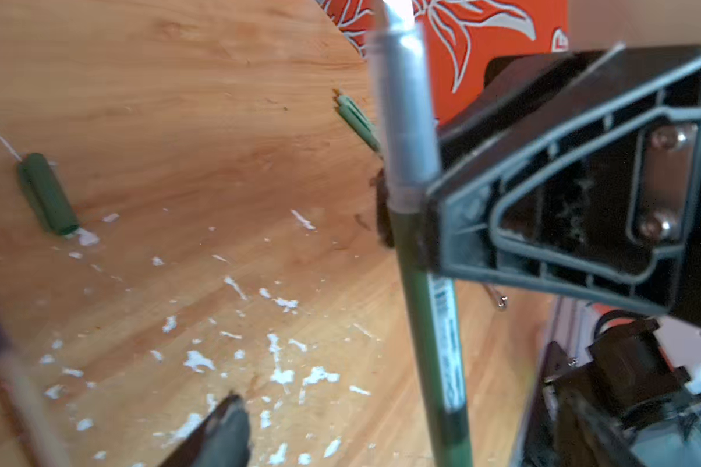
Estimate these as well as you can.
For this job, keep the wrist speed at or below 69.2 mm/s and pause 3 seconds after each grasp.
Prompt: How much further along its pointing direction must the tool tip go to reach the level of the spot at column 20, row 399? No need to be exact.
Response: Looks like 7 cm.

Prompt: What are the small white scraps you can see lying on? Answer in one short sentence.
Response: The white scraps are lying on a wooden surface.

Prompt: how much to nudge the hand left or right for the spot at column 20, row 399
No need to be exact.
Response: 18 cm left, more or less.

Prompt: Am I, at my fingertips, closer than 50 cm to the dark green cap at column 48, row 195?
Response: yes

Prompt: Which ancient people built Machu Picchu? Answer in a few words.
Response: The Inca

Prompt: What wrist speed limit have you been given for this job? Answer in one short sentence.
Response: My wrist speed limit is 69.2 mm/s.

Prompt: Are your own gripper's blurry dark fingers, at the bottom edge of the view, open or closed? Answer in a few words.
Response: They are open.

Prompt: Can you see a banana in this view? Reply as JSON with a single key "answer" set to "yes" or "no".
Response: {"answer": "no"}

